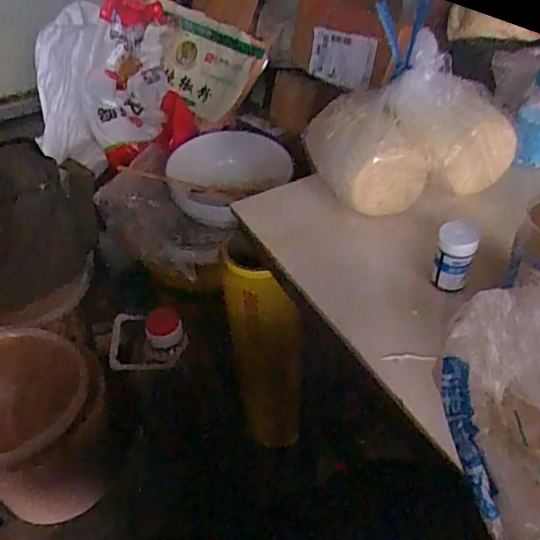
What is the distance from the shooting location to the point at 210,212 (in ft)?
2.438

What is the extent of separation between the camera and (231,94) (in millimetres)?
907

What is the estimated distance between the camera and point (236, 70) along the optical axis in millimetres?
852

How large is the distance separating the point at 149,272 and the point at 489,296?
586mm

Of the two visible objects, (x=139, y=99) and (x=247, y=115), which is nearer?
(x=139, y=99)

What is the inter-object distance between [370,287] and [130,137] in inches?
19.91

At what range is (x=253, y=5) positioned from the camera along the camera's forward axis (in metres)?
1.047

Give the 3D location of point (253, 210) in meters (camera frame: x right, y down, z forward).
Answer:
(-0.016, -0.060, 0.560)

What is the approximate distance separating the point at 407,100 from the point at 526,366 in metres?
0.282

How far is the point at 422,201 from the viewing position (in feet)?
1.761

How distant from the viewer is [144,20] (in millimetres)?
847

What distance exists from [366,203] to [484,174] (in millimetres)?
121

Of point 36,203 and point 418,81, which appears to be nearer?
point 418,81

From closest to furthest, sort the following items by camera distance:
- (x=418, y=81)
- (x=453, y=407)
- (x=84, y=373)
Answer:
1. (x=453, y=407)
2. (x=418, y=81)
3. (x=84, y=373)

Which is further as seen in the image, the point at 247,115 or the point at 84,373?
the point at 247,115

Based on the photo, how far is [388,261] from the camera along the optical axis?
0.578 m

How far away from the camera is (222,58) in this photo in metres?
0.836

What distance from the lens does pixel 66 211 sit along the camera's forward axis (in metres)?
0.807

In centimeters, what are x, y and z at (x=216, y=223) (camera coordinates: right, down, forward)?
(-7.3, -6.4, 74.8)

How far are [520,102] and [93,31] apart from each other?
2.171ft

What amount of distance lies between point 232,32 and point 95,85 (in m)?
0.228

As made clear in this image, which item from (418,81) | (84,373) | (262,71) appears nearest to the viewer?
(418,81)

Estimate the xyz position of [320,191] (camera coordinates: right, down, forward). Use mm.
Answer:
(49, -77, 538)
